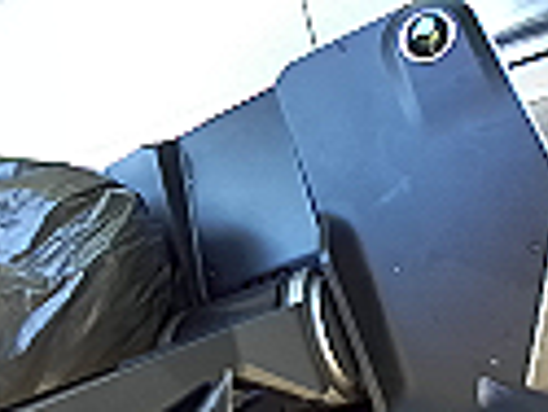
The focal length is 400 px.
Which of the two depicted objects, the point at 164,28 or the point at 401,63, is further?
the point at 164,28

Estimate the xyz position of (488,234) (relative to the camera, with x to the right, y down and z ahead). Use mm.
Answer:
(201, 27, 355)

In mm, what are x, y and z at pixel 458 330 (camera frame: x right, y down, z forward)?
(169, 115, 351)

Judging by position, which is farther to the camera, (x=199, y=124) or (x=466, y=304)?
(x=199, y=124)

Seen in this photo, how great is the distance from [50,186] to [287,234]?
0.802 feet

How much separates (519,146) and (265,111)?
300mm

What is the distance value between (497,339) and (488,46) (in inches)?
10.99

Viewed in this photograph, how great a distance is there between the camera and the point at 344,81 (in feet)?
1.428

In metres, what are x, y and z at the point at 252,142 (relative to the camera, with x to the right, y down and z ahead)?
(-0.028, -0.083, 0.522)

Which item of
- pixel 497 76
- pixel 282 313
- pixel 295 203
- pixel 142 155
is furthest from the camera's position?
pixel 142 155

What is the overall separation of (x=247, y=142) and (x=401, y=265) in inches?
10.15

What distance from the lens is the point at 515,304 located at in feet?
1.101

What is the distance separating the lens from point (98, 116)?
946 mm

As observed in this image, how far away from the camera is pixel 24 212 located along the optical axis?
1.197 feet

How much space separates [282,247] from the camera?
472 mm

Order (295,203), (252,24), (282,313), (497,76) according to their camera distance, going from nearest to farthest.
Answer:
(282,313) < (497,76) < (295,203) < (252,24)

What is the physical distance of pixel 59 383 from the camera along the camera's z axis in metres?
0.333

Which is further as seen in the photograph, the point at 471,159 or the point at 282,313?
the point at 471,159

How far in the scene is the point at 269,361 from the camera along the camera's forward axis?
29.1 cm

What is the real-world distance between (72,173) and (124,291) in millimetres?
129

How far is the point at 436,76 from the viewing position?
390 mm

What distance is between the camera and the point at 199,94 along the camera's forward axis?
32.67 inches

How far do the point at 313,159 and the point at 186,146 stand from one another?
218 mm
